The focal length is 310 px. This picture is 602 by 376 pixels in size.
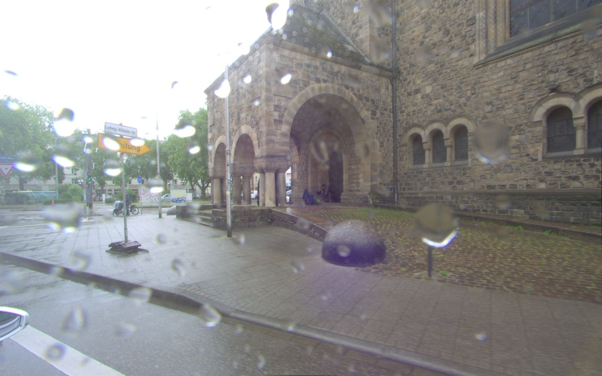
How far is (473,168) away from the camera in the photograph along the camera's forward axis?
477 inches

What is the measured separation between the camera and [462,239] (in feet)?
24.4

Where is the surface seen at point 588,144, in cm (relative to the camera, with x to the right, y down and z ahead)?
(889, -145, 952)

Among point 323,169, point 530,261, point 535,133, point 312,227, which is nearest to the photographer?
point 530,261

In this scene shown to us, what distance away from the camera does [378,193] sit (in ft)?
47.4

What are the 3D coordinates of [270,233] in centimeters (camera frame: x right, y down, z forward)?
(-95, 117, 948)

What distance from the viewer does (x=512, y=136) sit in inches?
432

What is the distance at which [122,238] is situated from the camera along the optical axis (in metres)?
9.28

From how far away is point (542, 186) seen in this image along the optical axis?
10.2 meters

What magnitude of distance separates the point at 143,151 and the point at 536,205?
1220 cm

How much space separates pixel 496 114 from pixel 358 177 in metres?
6.04

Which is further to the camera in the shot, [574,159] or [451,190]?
[451,190]

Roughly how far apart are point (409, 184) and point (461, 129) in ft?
10.2

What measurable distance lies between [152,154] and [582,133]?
12.6 metres

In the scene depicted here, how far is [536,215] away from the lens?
406 inches

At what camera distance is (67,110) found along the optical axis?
6.63 m

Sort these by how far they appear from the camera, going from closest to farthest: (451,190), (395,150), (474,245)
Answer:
1. (474,245)
2. (451,190)
3. (395,150)

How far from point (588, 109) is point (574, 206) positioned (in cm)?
291

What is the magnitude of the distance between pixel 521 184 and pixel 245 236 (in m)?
9.59

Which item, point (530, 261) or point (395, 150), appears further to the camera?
point (395, 150)

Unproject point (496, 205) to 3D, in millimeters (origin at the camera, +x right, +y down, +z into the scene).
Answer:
(7155, 425, 11281)

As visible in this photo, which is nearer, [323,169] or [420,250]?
[420,250]

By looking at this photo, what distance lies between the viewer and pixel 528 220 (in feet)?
28.8
